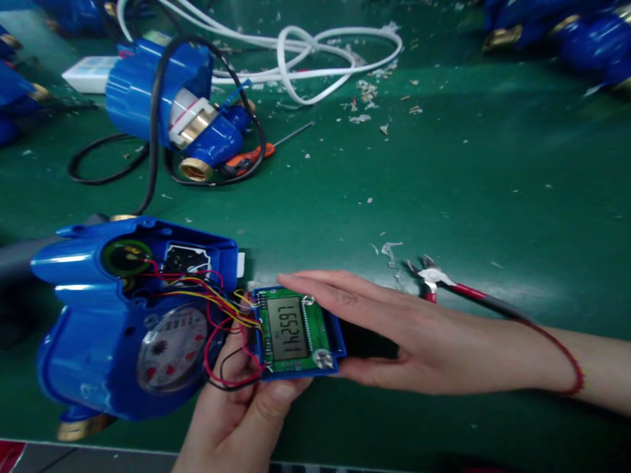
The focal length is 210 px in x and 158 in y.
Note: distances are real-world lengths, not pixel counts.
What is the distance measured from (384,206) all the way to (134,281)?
247 mm

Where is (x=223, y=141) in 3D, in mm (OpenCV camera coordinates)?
(-101, -139, 221)

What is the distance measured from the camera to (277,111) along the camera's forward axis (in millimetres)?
329

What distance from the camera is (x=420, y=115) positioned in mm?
334

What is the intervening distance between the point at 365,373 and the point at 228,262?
14.2 cm

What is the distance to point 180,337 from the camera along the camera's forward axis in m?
0.126

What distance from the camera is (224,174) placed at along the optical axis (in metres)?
0.241

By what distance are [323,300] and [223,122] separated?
25.3 cm

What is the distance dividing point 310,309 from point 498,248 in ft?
0.688

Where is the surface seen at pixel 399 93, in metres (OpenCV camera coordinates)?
(0.130, -0.301, 0.361)

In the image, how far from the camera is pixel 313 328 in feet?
0.457

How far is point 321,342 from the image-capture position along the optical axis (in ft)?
0.448

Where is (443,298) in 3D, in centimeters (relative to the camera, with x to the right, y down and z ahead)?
(11.1, 7.4, 20.3)

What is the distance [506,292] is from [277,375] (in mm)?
216

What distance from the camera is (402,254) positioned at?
0.222 metres

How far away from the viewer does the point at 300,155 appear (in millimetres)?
284

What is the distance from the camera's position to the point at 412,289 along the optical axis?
207 mm
